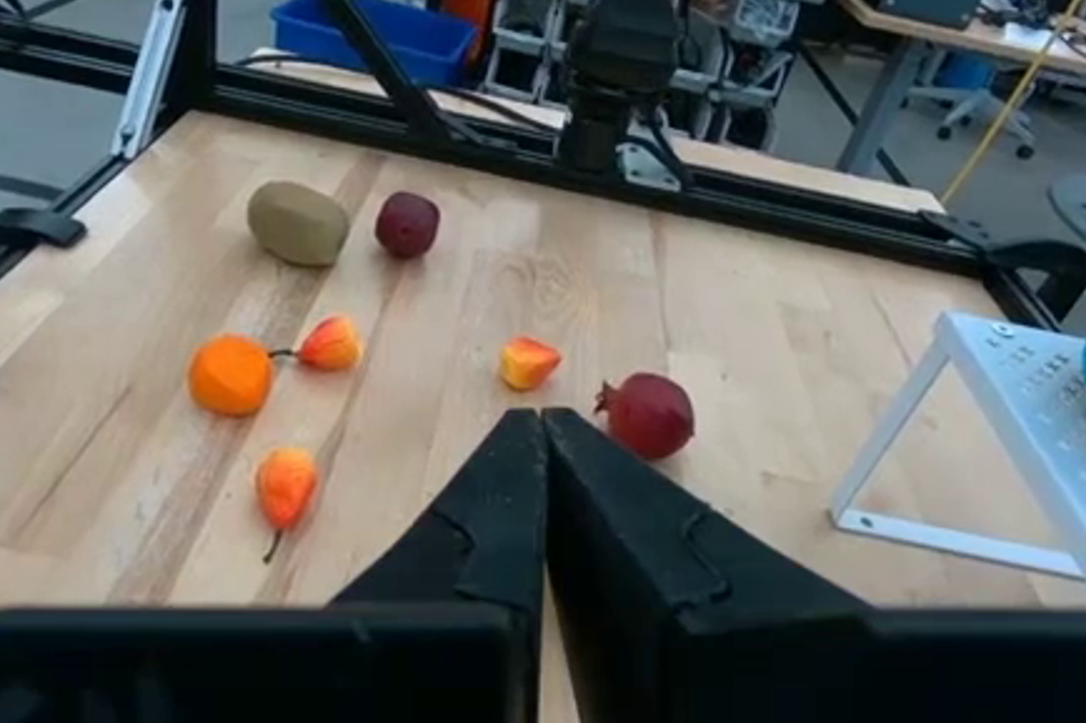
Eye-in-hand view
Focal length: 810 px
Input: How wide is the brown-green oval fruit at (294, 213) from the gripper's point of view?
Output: About 6.9 centimetres, judging by the image.
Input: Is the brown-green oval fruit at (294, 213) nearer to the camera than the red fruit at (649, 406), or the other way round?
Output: The red fruit, I think.
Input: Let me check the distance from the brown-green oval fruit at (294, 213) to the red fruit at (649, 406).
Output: Looks like 26.0 centimetres.
